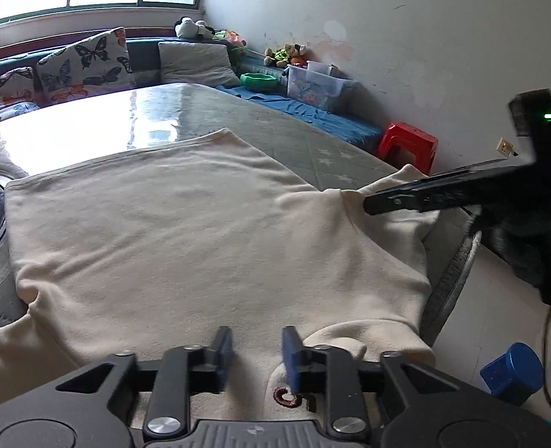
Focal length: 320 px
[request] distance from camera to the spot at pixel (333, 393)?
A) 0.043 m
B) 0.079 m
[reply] B
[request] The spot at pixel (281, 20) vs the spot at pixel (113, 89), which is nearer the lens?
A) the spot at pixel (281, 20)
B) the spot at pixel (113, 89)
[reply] B
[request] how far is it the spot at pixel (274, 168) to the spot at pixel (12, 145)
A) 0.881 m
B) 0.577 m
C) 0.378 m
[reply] C
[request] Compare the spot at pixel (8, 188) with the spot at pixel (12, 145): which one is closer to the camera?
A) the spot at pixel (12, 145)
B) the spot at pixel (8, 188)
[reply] B
